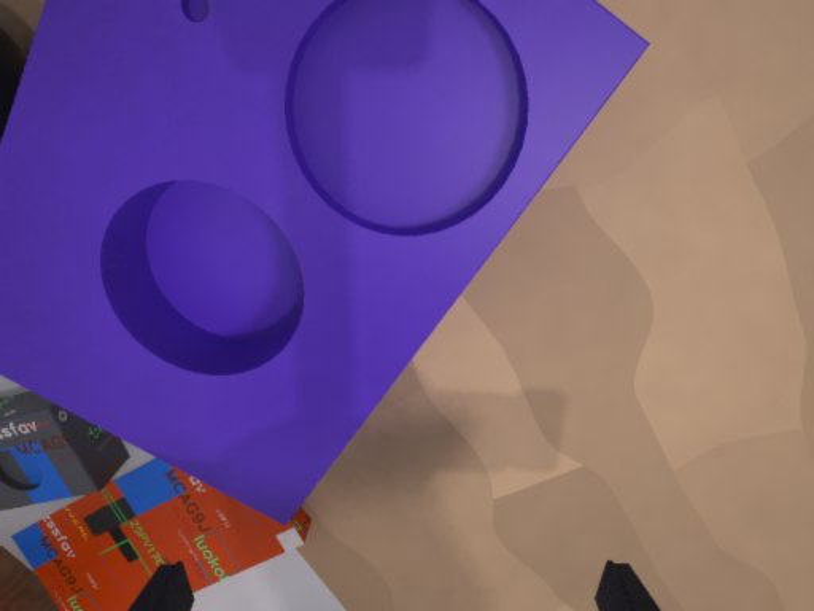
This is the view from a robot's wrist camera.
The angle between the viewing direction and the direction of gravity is 22°.
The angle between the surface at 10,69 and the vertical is 0°.
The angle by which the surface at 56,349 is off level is 0°.
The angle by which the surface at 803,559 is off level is 0°.
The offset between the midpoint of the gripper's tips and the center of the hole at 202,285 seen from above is 83 millimeters.
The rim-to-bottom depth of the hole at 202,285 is 22 millimeters.
